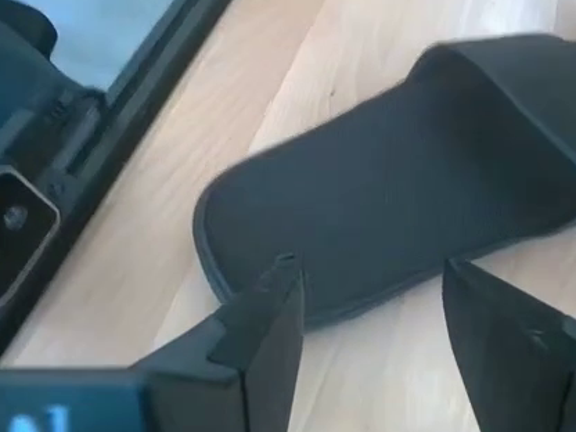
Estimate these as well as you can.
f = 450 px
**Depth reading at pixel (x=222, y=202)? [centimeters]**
20cm or so.

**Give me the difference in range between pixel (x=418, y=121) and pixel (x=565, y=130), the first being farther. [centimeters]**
Roughly 3cm.

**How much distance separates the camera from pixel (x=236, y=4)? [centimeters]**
Maybe 27cm.

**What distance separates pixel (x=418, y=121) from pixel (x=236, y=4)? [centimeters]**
They're about 13cm apart.

